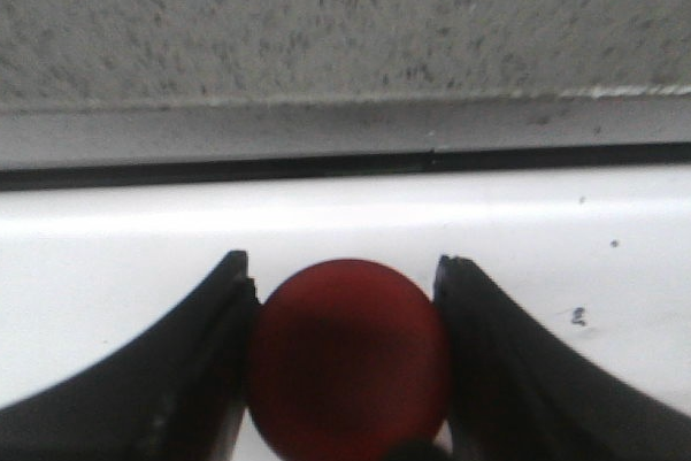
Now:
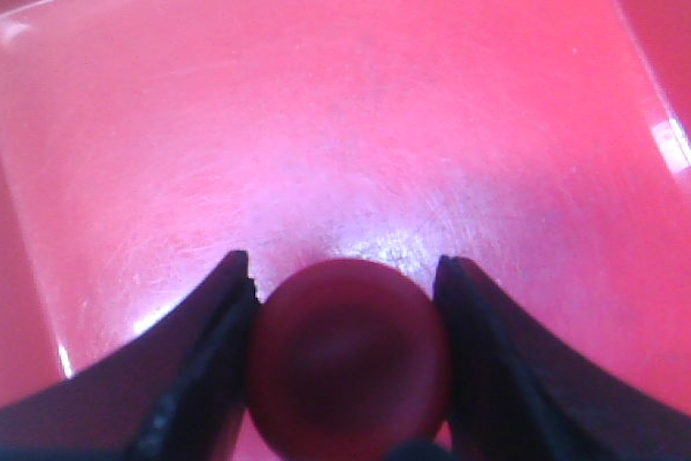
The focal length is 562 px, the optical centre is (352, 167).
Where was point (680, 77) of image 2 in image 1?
out of view
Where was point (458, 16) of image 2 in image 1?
out of view
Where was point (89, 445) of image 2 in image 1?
on the gripper
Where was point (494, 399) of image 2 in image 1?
on the gripper
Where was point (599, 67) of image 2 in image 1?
out of view
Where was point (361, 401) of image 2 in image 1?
moved
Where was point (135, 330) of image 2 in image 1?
out of view
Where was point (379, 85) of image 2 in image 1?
out of view
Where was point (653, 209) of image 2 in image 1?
out of view
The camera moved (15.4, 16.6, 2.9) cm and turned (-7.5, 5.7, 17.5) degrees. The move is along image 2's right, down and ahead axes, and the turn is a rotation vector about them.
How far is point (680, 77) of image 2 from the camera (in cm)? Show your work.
Match in image 1: out of view, so can't triangulate
Depth by eye ≈ 19.0 cm
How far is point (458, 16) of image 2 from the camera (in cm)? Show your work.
Match in image 1: out of view, so can't triangulate
Depth by eye ≈ 20.3 cm
